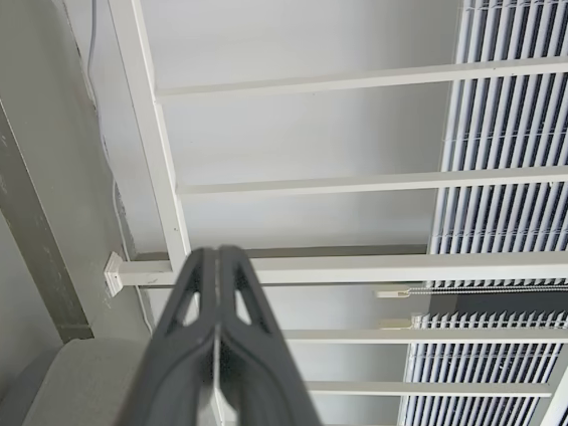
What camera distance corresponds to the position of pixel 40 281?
836mm

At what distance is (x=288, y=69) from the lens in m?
1.001

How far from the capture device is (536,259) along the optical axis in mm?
1006

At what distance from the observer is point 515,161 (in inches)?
35.32

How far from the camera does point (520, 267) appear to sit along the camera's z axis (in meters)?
1.004

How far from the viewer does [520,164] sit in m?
0.900

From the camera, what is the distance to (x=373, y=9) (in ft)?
3.028

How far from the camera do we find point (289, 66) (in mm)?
1000
